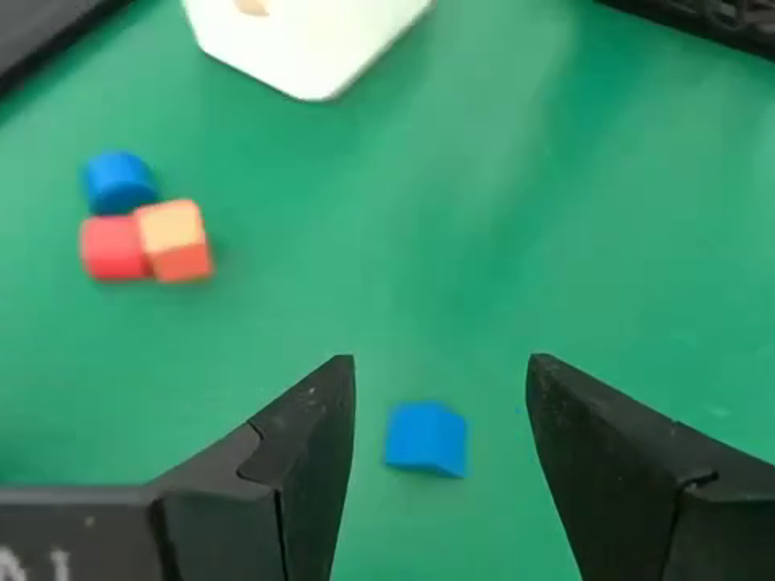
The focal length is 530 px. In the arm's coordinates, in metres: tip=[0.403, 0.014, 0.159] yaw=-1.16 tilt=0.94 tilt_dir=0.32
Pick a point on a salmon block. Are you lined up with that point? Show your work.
Salmon block: pixel (176, 244)
Where the gripper would land, going straight down: (373, 522)
Offset right in the image ≈ -0.106 m
Offset up in the image ≈ 0.124 m
Image right, in the arm's axes = (cos(yaw), sin(yaw)) = (cos(-1.16), sin(-1.16)) = (0.399, -0.917)
Image up, in the arm's axes = (-sin(yaw), cos(yaw)) = (0.917, 0.399)
Move = offset right × image right + offset up × image up = -0.106 × (0.399, -0.917) + 0.124 × (0.917, 0.399) = (0.071, 0.147) m
New position = tip + move = (0.403, 0.014) + (0.071, 0.147) = (0.474, 0.161) m
Length of the move = √(0.071² + 0.147²) = 0.163 m
Lined up (within 0.02 m)? 0.163 ≥ 0.02, so no
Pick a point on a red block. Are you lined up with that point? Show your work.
Red block: pixel (112, 239)
Where the gripper would land, going straight down: (373, 522)
Offset right in the image ≈ -0.144 m
Offset up in the image ≈ 0.133 m
Image right, in the arm's axes = (cos(yaw), sin(yaw)) = (cos(-1.16), sin(-1.16)) = (0.399, -0.917)
Image up, in the arm's axes = (-sin(yaw), cos(yaw)) = (0.917, 0.399)
Move = offset right × image right + offset up × image up = -0.144 × (0.399, -0.917) + 0.133 × (0.917, 0.399) = (0.065, 0.185) m
New position = tip + move = (0.403, 0.014) + (0.065, 0.185) = (0.468, 0.199) m
Length of the move = √(0.065² + 0.185²) = 0.196 m
Lined up (within 0.02 m)? 0.196 ≥ 0.02, so no
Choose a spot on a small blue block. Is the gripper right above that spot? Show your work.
Small blue block: pixel (427, 426)
Where the gripper would land, going straight down: (373, 522)
Offset right in the image ≈ 0.022 m
Offset up in the image ≈ 0.038 m
Image right, in the arm's axes = (cos(yaw), sin(yaw)) = (cos(-1.16), sin(-1.16)) = (0.399, -0.917)
Image up, in the arm's axes = (-sin(yaw), cos(yaw)) = (0.917, 0.399)
Move = offset right × image right + offset up × image up = 0.022 × (0.399, -0.917) + 0.038 × (0.917, 0.399) = (0.044, -0.005) m
New position = tip + move = (0.403, 0.014) + (0.044, -0.005) = (0.447, 0.009) m
Length of the move = √(0.044² + (-0.005)²) = 0.044 m
Lined up (within 0.02 m)? 0.044 ≥ 0.02, so no
